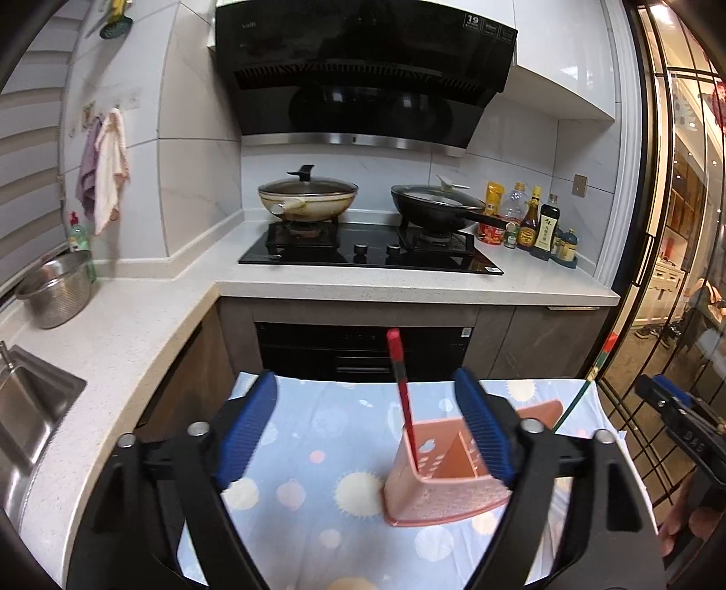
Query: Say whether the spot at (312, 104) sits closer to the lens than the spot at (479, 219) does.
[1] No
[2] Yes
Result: 1
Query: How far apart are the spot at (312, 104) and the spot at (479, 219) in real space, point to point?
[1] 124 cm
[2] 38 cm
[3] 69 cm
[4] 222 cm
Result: 3
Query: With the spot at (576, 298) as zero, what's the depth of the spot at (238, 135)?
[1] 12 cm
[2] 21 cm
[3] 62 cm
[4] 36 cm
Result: 2
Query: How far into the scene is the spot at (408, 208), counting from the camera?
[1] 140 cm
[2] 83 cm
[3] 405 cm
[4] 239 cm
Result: 2
